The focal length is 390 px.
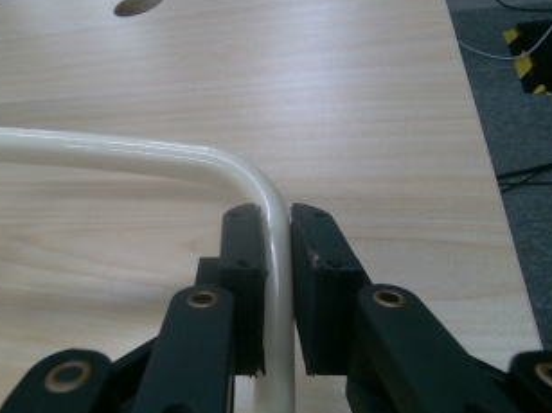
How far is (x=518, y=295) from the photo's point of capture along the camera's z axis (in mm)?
142

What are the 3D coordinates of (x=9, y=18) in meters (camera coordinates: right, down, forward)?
(-0.280, -0.199, 0.385)

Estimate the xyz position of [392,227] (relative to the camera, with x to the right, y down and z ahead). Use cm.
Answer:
(4.7, 0.9, 16.6)

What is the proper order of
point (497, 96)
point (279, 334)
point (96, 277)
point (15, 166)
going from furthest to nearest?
point (497, 96) > point (15, 166) > point (96, 277) > point (279, 334)

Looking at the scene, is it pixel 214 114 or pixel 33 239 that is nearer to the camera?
pixel 33 239

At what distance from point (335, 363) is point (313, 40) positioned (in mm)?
234

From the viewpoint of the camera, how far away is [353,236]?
0.166 meters

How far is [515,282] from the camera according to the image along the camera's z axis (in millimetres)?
145

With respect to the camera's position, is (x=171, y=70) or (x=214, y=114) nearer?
(x=214, y=114)

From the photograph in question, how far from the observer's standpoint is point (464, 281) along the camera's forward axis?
5.83 inches

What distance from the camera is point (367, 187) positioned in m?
0.180

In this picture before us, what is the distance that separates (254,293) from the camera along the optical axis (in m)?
0.071

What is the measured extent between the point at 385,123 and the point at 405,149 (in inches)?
0.82

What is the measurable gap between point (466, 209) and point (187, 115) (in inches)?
6.16

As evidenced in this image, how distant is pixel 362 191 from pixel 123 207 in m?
0.117

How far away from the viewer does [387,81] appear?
0.225m

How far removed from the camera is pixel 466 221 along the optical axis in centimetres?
16.3
